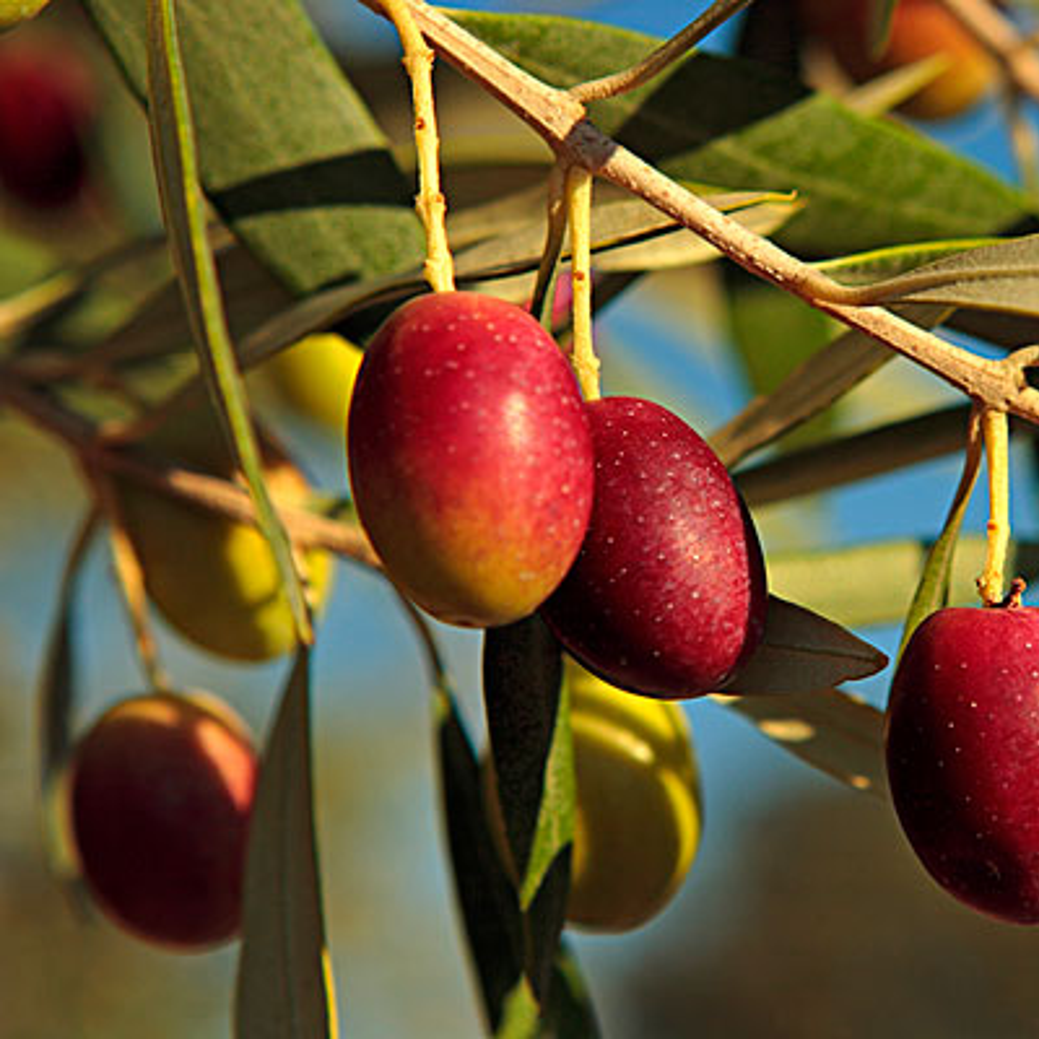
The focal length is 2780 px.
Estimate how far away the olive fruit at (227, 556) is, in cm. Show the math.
Endpoints: (138, 447), (330, 585)
Real size: about 2.4 cm
Apparent size = sqrt((330 - 138)^2 + (585 - 447)^2) = 236 px
Distance from the camera = focal length * real size / apparent size = 2780 * 2.4 / 236 = 28.3 cm
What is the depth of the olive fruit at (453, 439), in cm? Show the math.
Endpoints: (468, 290), (468, 628)
Real size: about 2.2 cm
Apparent size = 628 - 290 = 338 px
Distance from the camera = focal length * real size / apparent size = 2780 * 2.2 / 338 = 18.1 cm
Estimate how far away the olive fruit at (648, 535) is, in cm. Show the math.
Endpoints: (650, 400), (650, 698)
Real size: about 2.1 cm
Apparent size = 698 - 400 = 298 px
Distance from the camera = focal length * real size / apparent size = 2780 * 2.1 / 298 = 19.6 cm
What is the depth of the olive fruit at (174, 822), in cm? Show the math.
Endpoints: (162, 691), (162, 947)
Real size: about 2.6 cm
Apparent size = 947 - 691 = 256 px
Distance from the camera = focal length * real size / apparent size = 2780 * 2.6 / 256 = 28.2 cm
